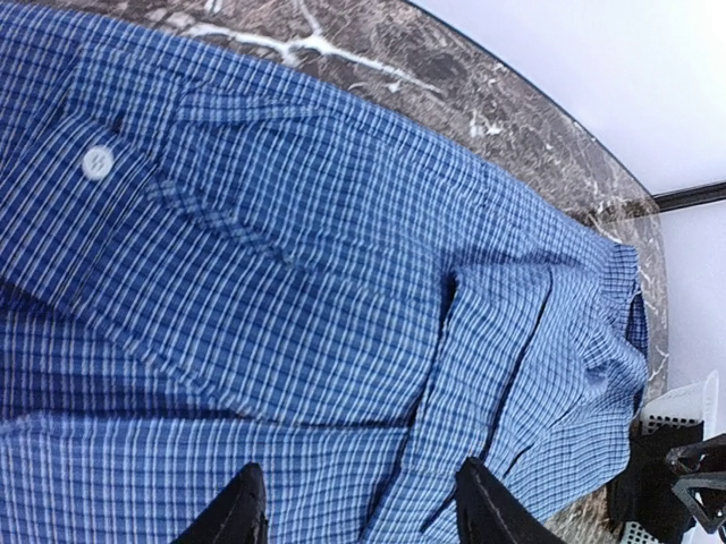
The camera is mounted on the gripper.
The photo shows the white button, relative to the cloth near (296, 286), on the left.
The answer for where the white button is vertically in the image relative to the cloth near (296, 286) is up.
